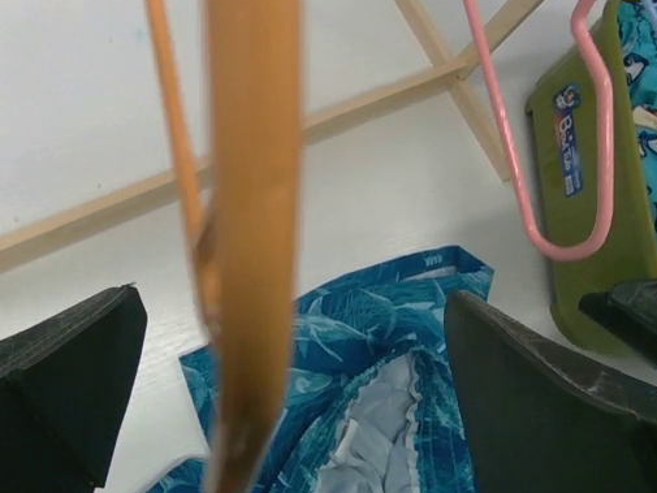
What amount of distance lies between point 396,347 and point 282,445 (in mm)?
139

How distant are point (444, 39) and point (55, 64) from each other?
44.3 centimetres

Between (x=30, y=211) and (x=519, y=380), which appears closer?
(x=519, y=380)

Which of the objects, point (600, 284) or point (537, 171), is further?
point (537, 171)

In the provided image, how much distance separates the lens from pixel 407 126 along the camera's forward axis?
2.096ft

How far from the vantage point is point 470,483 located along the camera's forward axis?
1.606 feet

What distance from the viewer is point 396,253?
1.934 ft

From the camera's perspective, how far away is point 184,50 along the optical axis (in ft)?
1.898

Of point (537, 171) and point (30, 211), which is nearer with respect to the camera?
point (30, 211)

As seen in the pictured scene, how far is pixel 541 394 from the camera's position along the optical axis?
0.085m

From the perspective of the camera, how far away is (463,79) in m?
0.656

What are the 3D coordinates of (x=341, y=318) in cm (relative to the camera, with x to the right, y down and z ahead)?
(1.2, 6.8, 53.8)

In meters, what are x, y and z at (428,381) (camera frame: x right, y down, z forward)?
(0.092, 0.124, 0.524)

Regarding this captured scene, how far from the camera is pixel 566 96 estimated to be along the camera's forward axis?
603 mm

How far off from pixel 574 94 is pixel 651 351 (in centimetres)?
30.6

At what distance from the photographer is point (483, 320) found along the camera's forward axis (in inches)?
4.53

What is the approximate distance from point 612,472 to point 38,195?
0.525m

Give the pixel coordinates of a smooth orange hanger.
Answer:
(253, 177)
